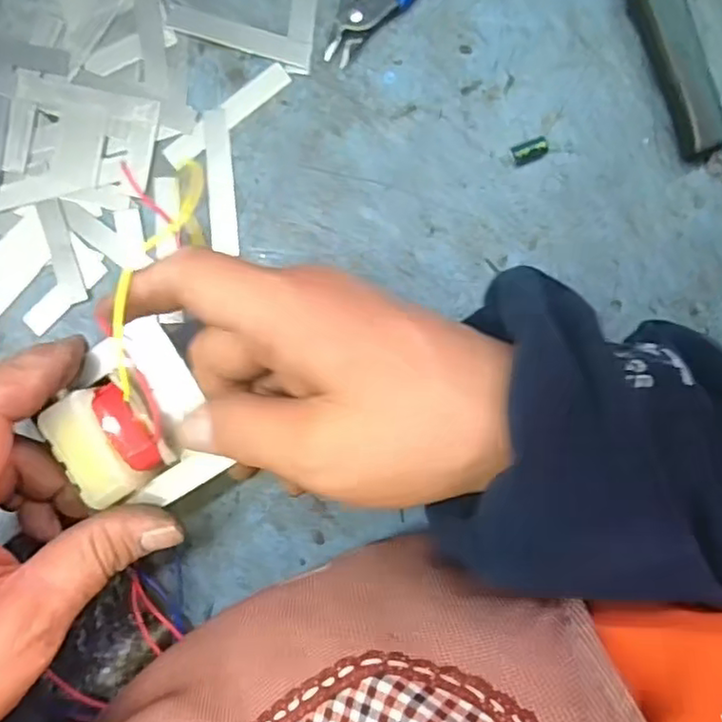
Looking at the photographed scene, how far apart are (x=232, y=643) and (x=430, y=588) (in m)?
0.075

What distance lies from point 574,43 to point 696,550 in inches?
8.52

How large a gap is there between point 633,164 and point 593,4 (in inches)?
2.82

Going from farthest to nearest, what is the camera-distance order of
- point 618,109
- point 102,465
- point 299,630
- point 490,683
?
point 618,109
point 102,465
point 299,630
point 490,683

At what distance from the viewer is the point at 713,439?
0.676 feet

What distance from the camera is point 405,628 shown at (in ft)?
0.670

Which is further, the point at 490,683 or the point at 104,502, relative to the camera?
the point at 104,502

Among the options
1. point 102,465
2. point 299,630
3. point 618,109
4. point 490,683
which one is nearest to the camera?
point 490,683

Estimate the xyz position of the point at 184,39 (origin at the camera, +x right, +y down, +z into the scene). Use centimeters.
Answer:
(-7.9, -14.5, 29.2)

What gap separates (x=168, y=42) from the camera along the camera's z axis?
29.2 cm

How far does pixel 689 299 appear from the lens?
28.6 centimetres

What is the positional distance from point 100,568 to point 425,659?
122 millimetres

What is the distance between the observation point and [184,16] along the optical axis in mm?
292

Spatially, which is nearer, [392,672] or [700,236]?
[392,672]

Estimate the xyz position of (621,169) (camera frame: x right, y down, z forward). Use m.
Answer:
(0.115, -0.085, 0.286)

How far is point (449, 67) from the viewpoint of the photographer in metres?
0.287

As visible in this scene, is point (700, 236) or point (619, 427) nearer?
point (619, 427)

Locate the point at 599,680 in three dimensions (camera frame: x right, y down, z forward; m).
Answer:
(0.065, 0.086, 0.175)

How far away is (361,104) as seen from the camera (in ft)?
0.949

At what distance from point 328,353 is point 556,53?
185 mm

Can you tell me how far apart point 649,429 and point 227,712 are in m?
0.166

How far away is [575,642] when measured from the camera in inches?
7.45

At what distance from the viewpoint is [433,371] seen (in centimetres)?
20.0
